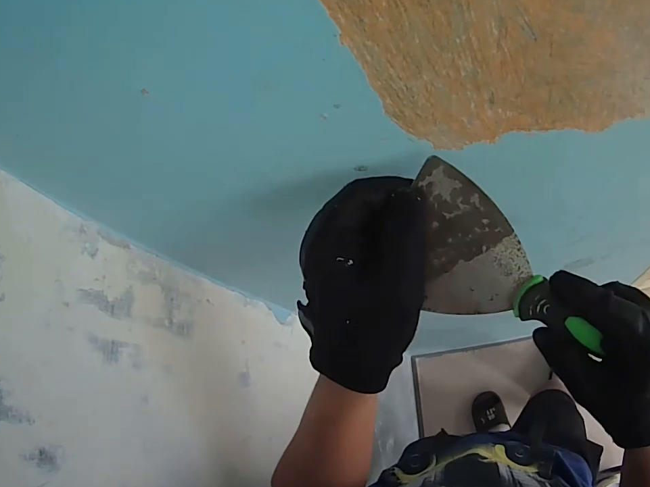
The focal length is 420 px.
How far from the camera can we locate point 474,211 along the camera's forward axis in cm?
24.9

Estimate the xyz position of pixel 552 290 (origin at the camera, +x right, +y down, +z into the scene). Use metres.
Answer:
(0.148, 0.033, 0.244)

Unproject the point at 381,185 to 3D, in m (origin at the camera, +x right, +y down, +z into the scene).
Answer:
(0.035, -0.036, 0.255)

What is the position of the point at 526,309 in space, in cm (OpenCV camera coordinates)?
(13.2, 4.5, 25.1)

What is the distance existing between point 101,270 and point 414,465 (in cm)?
40.4

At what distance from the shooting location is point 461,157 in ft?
0.96

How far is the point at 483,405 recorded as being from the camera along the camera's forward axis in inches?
49.39

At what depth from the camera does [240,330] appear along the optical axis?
1.676 feet

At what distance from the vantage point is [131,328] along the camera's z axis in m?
0.35

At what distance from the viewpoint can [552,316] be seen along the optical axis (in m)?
0.25

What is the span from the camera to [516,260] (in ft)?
0.82

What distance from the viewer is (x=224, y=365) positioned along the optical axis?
464 millimetres

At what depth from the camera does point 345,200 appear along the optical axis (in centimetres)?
25.6
